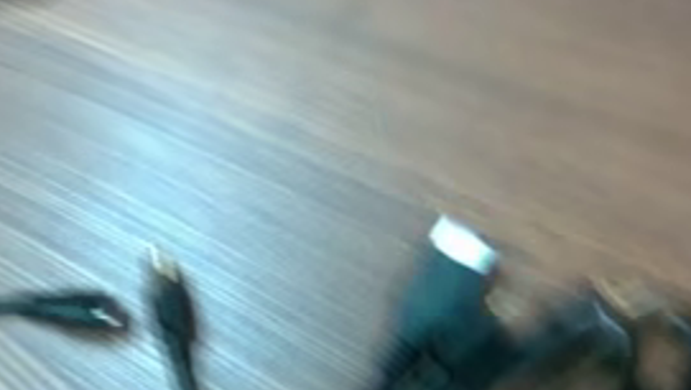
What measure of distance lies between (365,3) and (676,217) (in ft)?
0.47

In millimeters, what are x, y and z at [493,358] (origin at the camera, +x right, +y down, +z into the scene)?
(45, 51, 266)

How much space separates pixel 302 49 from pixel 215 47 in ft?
0.13

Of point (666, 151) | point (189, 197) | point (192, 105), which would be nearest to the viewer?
point (666, 151)

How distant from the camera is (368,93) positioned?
327mm

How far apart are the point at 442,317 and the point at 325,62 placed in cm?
11.8

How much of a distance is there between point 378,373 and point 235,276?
0.210 ft

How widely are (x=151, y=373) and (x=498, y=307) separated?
120 millimetres

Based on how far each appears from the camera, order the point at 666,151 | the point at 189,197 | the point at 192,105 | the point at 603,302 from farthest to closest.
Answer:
the point at 192,105 > the point at 189,197 > the point at 666,151 > the point at 603,302

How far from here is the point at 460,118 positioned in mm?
314

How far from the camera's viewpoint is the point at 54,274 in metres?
0.31

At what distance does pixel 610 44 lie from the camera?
1.043 ft

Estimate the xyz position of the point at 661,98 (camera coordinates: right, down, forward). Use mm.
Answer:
(103, -31, 303)

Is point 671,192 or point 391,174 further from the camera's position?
point 391,174

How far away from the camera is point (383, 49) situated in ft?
1.10

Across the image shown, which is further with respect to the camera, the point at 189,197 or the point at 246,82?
the point at 246,82

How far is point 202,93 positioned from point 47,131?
2.82 inches

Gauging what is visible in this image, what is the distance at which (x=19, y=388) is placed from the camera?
289 mm

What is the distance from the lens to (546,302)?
0.896 ft

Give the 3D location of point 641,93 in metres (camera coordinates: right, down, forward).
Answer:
(0.098, -0.033, 0.306)

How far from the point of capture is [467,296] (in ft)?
0.91

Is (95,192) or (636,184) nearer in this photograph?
(636,184)

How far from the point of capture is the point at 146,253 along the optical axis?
309mm
